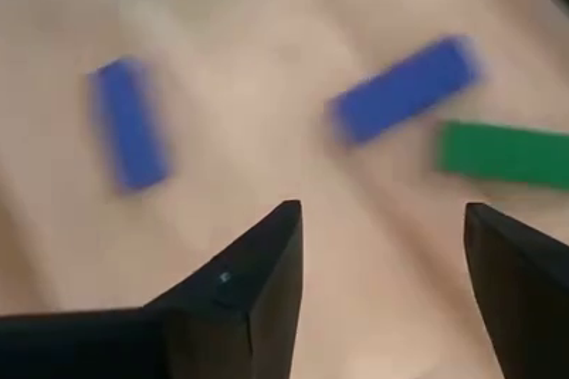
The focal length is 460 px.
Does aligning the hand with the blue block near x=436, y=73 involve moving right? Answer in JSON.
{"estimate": true}

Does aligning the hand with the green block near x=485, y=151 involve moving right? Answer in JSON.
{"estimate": true}

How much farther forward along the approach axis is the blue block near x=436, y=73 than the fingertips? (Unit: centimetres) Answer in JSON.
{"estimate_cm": 13.0}

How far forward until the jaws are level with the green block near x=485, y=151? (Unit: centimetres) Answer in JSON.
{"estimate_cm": 10.4}

